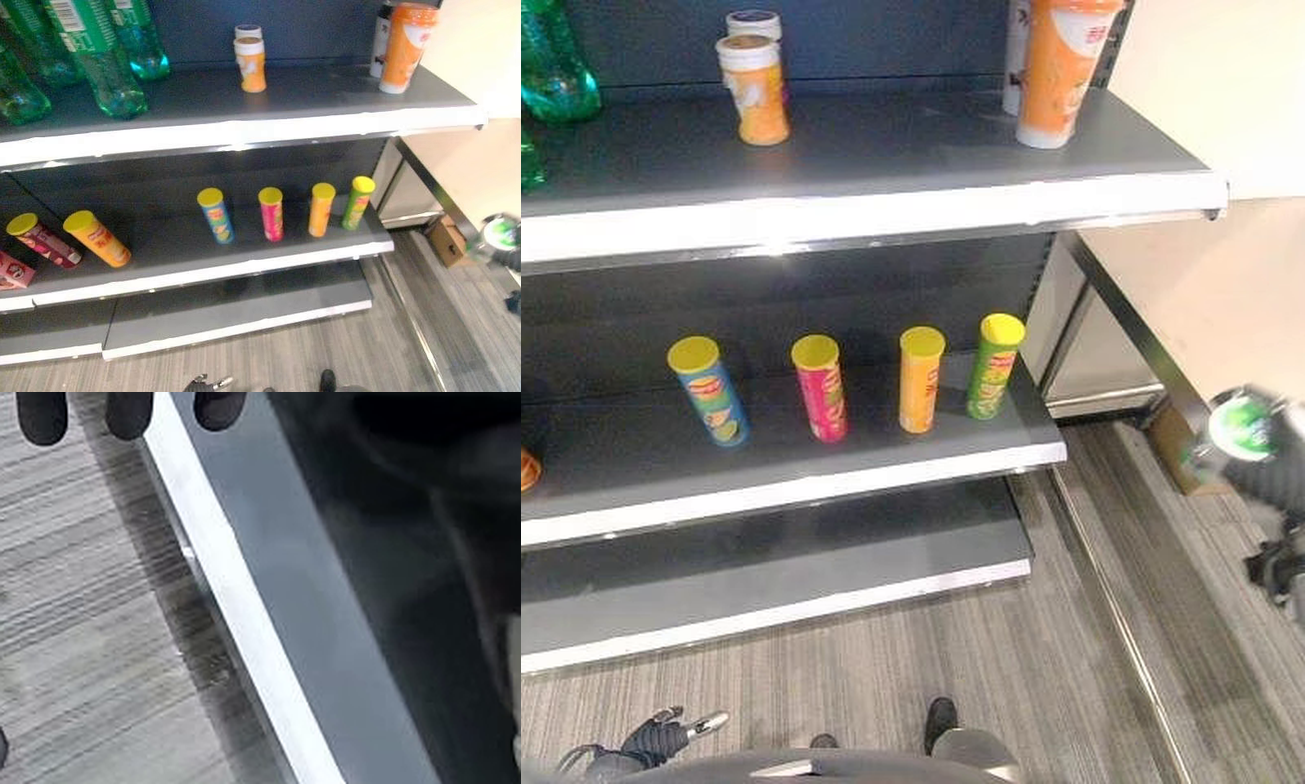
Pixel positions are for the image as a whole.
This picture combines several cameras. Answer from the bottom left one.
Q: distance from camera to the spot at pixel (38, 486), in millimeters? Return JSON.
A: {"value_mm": 520}
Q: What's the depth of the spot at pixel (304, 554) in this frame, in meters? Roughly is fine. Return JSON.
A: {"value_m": 0.49}
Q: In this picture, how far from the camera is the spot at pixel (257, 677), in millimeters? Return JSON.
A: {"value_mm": 468}
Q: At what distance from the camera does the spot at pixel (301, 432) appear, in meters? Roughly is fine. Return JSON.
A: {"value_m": 0.49}
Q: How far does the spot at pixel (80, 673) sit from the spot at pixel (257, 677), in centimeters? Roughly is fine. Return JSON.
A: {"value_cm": 16}
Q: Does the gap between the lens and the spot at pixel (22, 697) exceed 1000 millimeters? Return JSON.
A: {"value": false}
